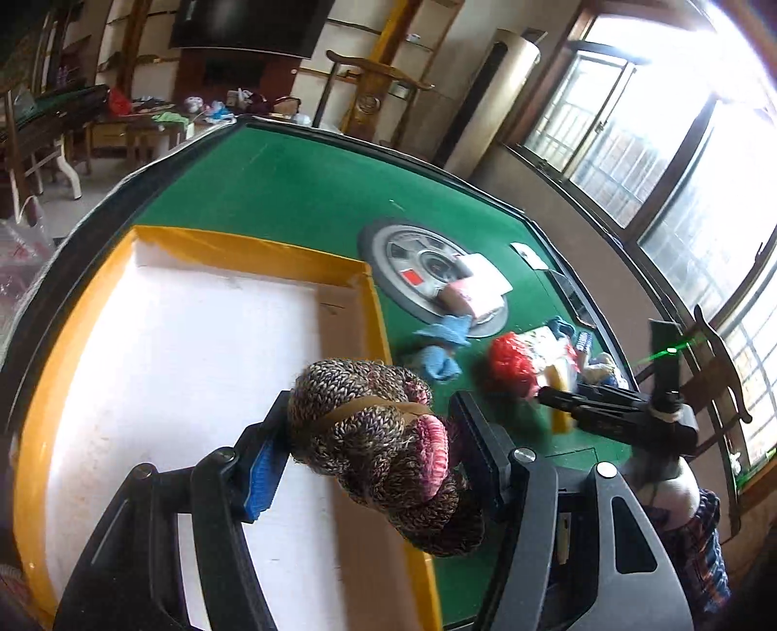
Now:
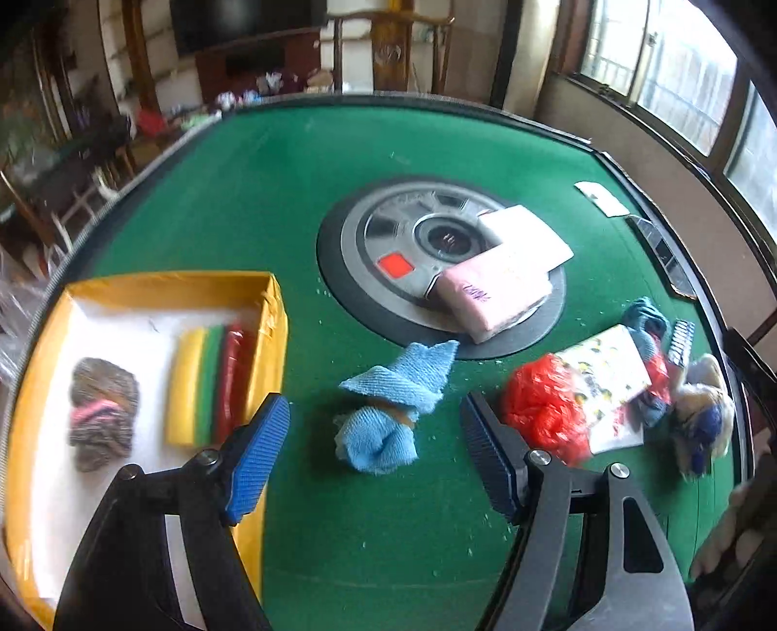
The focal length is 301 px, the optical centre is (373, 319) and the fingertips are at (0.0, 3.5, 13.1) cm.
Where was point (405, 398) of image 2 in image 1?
[452, 340]
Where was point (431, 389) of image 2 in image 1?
[462, 338]
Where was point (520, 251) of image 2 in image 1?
[485, 280]
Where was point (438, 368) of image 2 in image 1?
[463, 329]
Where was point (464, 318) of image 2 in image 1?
[459, 312]
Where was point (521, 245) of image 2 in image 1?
[485, 277]
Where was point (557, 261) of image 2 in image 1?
[504, 290]
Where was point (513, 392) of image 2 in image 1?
[494, 349]
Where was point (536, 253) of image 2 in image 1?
[493, 283]
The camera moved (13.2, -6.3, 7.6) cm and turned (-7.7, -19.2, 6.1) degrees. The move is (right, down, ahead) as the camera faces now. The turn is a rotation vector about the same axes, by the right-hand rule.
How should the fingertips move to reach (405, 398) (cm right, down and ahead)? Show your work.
Match in image 1: (452, 340)
Lens distortion: small
Without the rotation = (452, 340) rotated by (7.7, 19.2, -6.1) degrees = (575, 283)
Parallax in x = 575 - 405 = 170 px
Pixels from centre = 575 - 373 = 202 px
Depth = (focal length · move right - pixels from centre · move ahead) / parallax = (301 · 13.2 - 202 · 7.6) / 170 = (3973.2 - 1535.2) / 170 = 2438 / 170 = 14.3 cm
Right of the camera ≈ 1.6 cm
Down from the camera ≈ 3.9 cm
Offset = (right, down, depth) - fingertips = (1.6, 3.9, 14.3) - (0.0, 3.5, 13.1) = (1.6, 0.4, 1.2) cm
Between the fingers? maybe
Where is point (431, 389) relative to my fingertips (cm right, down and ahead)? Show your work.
Match in image 1: (462, 338)
Lens distortion: small
Without the rotation = (462, 338) rotated by (7.7, 19.2, -6.1) degrees = (589, 279)
Parallax in x = 589 - 431 = 158 px
Pixels from centre = 589 - 373 = 216 px
Depth = (focal length · move right - pixels from centre · move ahead) / parallax = (301 · 13.2 - 216 · 7.6) / 158 = (3973.2 - 1641.6) / 158 = 2331.6 / 158 = 14.8 cm
Right of the camera ≈ 3.0 cm
Down from the camera ≈ 3.5 cm
Offset = (right, down, depth) - fingertips = (3.0, 3.5, 14.8) - (0.0, 3.5, 13.1) = (3.0, 0.0, 1.7) cm
Between the fingers? no
